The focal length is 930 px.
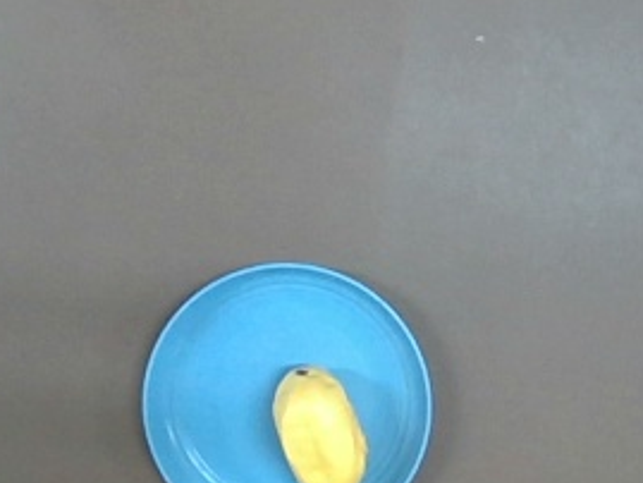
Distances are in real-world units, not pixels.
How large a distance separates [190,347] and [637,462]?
0.32 metres

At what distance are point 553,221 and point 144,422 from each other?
0.31 metres

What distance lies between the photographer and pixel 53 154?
65.8 cm

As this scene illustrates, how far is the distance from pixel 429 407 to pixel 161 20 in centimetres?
32.3

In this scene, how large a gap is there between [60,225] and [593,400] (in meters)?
0.39

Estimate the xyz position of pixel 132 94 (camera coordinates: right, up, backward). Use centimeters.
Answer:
(-13.0, 10.1, -65.2)

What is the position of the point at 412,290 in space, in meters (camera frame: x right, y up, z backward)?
(0.064, -0.035, -0.643)

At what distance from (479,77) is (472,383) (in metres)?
0.21

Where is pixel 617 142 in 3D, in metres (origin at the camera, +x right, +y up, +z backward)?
(0.203, 0.068, -0.629)

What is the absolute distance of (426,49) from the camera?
0.64m

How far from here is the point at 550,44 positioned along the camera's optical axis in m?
0.63

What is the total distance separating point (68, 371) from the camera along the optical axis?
664 millimetres

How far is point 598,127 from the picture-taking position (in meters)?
0.63

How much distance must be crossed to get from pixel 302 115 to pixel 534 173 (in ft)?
0.54

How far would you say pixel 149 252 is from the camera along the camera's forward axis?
0.66 metres

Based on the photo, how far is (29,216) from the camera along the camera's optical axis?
661 mm

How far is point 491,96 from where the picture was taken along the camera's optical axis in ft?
2.08

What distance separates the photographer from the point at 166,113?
651mm
